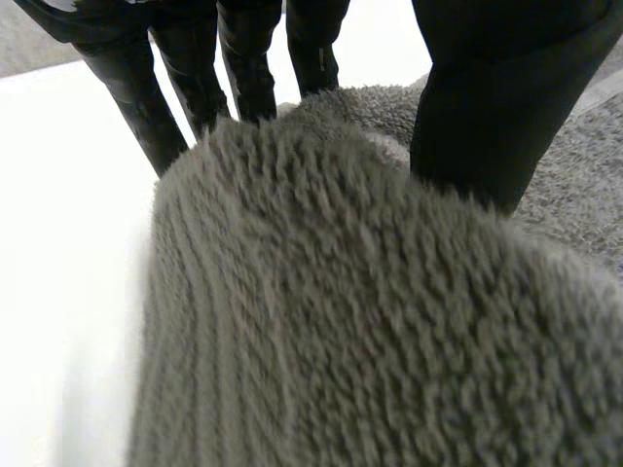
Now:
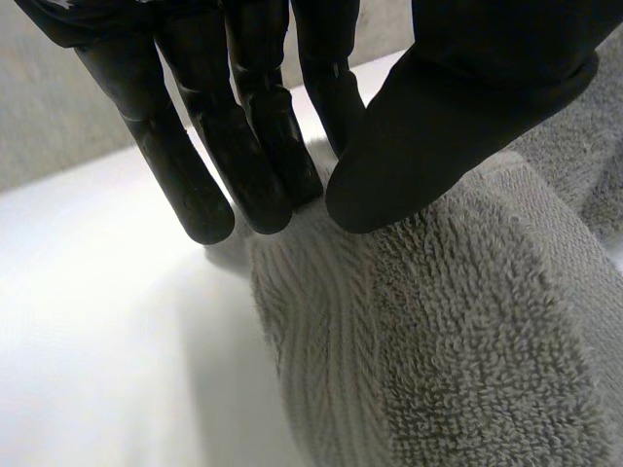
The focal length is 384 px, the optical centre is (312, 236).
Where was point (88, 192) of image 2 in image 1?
[43, 103]
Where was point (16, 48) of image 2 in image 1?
out of view
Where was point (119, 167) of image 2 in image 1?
[86, 78]
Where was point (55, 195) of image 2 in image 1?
[2, 102]
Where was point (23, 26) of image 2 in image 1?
out of view
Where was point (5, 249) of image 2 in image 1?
out of view
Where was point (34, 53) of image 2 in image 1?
out of view
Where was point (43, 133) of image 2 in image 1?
out of view
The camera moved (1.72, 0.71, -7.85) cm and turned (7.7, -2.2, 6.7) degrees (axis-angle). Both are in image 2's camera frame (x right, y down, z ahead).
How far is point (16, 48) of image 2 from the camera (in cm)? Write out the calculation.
Match in image 1: out of view, so can't triangulate
Depth by eye ~ 50.3 cm
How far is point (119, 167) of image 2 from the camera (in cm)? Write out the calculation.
Match in image 1: (86, 78)
Lens distortion: small
Corrected for the turn = (86, 78) rotated by (-7.7, 2.2, -6.7) degrees = (101, 163)
Disparity in x = 101 - 119 = -18 px
Pixels from centre = 101 - 312 = -211 px
Depth = (focal length * move right - pixels from centre * move ahead) / disparity = (384 * 1.72 - (-211) * (-7.85)) / (-18) = (660.48 - 1656.35) / (-18) = -995.87 / (-18) = 55.3 cm
